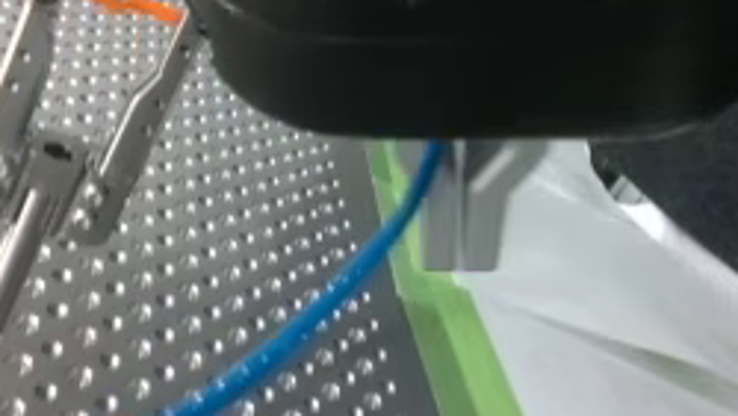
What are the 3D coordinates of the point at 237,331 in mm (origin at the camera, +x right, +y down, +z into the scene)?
(-54, 51, 370)

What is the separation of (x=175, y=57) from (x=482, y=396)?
0.920 feet

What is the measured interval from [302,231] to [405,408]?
11.4 cm

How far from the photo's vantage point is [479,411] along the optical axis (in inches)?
15.99

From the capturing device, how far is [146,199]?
0.417 m

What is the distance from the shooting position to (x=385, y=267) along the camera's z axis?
1.536ft

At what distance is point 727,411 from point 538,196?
0.225m

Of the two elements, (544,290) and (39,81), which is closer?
(39,81)

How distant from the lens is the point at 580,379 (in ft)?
1.564

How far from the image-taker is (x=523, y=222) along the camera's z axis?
2.072ft

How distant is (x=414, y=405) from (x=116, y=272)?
13.6cm

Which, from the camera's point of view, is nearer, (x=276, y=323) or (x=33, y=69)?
(x=33, y=69)

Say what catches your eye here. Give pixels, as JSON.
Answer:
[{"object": "orange-tipped clip", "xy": [125, 1]}]

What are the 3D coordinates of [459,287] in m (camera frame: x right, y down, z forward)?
(0.049, 0.044, 0.489)

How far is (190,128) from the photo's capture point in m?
0.484

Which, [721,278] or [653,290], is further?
[721,278]

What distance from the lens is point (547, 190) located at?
0.734 meters

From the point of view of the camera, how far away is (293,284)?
41.4cm
